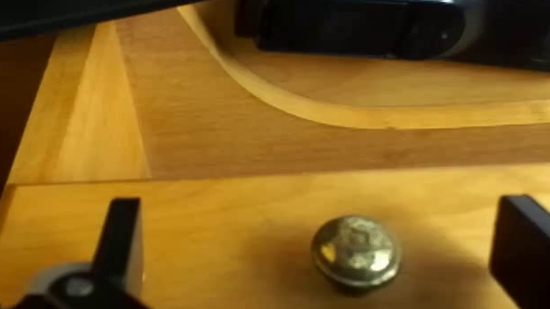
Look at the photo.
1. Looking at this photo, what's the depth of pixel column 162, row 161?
The camera is 38.7 cm from pixel column 162, row 161.
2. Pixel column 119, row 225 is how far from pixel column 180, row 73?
Looks like 21.2 cm.
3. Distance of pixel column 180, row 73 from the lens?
About 34.2 cm.
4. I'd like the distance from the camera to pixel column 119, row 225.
Estimated at 13.8 cm.
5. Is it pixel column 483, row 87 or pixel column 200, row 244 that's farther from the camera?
That's pixel column 483, row 87.
